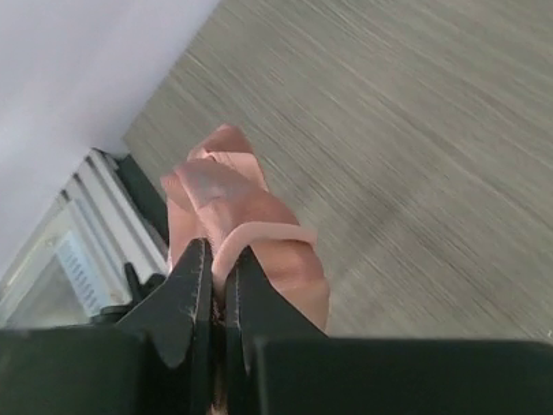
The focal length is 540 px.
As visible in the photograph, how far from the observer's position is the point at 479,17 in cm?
43.2

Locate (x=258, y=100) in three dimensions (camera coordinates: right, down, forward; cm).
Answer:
(-1.9, -10.9, 54.1)

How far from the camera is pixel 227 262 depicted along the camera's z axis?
124mm

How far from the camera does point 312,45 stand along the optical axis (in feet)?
1.697

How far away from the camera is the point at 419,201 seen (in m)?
0.430

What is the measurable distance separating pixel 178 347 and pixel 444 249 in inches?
14.35

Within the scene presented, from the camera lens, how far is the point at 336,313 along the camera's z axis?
45.0 centimetres

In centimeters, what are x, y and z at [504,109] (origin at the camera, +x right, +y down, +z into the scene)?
(16.9, -7.3, 40.9)

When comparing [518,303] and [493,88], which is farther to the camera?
[493,88]

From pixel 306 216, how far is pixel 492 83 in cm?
18.4

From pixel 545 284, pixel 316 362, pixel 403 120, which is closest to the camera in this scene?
pixel 316 362

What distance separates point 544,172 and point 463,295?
103mm

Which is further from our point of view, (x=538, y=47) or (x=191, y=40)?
(x=191, y=40)

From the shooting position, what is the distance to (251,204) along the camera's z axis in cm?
15.0

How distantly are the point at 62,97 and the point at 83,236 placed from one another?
17.3cm

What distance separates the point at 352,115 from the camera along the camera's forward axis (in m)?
0.479

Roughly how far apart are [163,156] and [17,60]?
0.601ft

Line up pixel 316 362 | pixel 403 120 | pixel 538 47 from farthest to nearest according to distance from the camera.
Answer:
pixel 403 120, pixel 538 47, pixel 316 362

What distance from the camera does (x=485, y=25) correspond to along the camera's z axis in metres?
0.429

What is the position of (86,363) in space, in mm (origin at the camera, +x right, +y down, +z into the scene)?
(-14, 11, 38)

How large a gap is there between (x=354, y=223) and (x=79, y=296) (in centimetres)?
35.9

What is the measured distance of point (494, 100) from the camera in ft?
1.358

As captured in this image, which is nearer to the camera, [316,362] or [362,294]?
[316,362]
